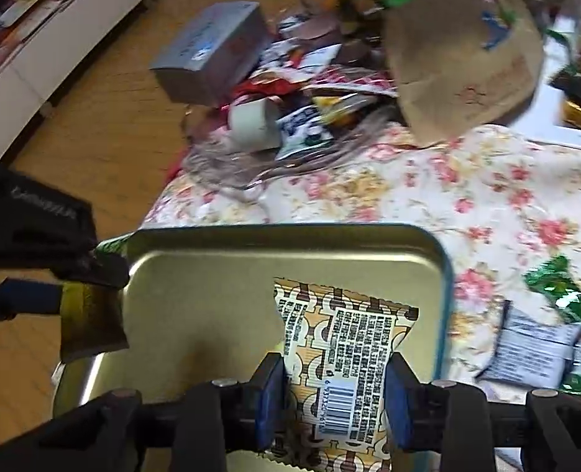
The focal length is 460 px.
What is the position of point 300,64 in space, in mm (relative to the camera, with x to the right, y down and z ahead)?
(8, -175, 451)

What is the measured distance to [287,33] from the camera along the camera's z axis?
0.51 meters

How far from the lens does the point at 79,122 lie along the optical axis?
4.720ft

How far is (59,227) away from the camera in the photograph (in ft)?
0.53

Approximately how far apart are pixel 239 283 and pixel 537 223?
22.8 centimetres

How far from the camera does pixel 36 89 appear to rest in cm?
153.5

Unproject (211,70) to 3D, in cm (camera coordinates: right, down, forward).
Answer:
(-8.1, -16.6, 44.2)

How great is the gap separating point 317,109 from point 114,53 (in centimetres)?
163.0

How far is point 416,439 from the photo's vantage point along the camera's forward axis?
0.09 metres

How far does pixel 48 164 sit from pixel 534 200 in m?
1.47

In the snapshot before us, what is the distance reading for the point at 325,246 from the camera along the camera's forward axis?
1.126 feet

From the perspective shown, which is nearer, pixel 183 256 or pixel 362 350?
pixel 362 350

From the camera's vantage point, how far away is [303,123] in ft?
1.28

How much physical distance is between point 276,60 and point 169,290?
0.28 m

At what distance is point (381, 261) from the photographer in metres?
0.32

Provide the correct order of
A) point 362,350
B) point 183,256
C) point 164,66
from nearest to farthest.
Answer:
point 362,350 < point 183,256 < point 164,66

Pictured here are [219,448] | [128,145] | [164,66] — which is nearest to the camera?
[219,448]

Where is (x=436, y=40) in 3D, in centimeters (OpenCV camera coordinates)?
(10.6, -14.8, 31.4)

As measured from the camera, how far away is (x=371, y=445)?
0.12 m

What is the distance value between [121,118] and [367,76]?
43.60 inches

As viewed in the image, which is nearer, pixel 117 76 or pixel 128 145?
pixel 128 145

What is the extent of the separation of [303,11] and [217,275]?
13.70 inches
